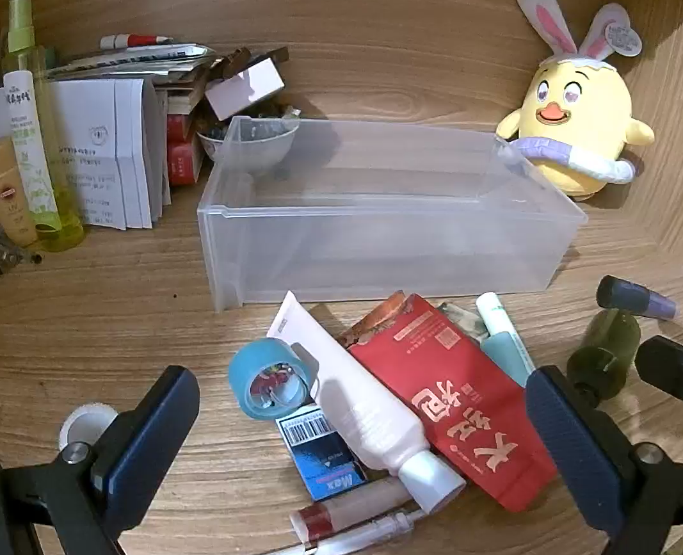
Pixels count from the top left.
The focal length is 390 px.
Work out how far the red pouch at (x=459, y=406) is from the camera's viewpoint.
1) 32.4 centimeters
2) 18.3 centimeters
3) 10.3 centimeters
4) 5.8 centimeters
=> 2)
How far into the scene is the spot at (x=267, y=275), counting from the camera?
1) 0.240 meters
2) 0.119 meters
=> 1)
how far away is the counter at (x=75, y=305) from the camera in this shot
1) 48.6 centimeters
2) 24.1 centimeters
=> 2)
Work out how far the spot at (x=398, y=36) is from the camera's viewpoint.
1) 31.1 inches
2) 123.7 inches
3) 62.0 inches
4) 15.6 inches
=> 4)
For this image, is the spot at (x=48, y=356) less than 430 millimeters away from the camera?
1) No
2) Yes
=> 2)
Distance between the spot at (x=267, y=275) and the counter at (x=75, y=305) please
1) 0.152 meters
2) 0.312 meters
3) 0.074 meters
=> 1)
